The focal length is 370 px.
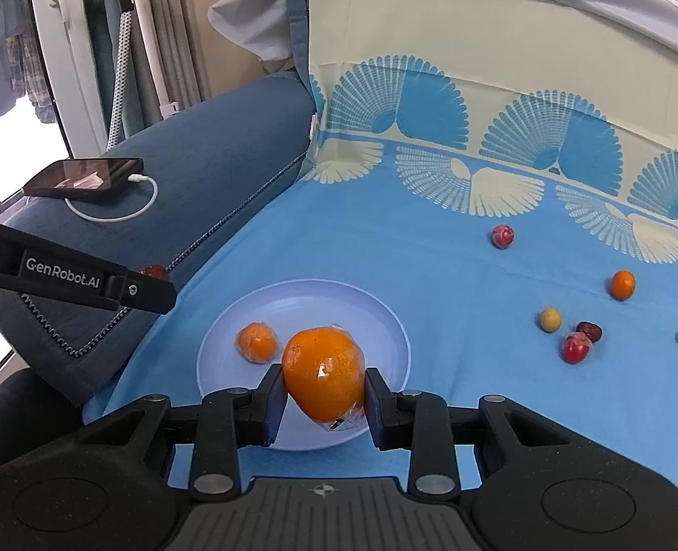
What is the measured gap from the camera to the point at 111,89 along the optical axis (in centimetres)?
74.4

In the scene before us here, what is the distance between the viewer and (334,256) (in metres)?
0.48

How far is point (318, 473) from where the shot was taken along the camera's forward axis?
0.27 metres

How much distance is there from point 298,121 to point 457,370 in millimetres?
496

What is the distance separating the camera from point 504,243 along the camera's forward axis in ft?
1.51

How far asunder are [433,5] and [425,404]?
664 mm

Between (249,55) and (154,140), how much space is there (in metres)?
0.63

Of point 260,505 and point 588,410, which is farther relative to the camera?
point 588,410

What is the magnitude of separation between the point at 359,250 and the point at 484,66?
394mm

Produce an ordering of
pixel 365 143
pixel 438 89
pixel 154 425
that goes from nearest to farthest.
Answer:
pixel 154 425 < pixel 438 89 < pixel 365 143

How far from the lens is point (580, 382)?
0.31 meters

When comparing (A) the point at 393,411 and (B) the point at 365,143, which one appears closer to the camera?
(A) the point at 393,411

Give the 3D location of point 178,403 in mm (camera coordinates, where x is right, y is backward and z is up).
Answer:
(-149, -313, -119)

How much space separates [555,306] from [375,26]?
0.54 metres

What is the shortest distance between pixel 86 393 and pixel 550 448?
377mm

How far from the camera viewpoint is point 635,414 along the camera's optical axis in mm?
266

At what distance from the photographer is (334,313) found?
0.39 m

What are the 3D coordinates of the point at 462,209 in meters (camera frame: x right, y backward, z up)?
(0.189, -0.547, 0.102)

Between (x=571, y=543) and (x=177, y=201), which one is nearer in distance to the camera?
(x=571, y=543)

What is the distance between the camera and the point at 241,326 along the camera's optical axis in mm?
375

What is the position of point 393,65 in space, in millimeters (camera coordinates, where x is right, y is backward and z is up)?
(99, -585, 371)

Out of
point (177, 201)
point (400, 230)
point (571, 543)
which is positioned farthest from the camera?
point (400, 230)

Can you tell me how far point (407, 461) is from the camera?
0.885ft
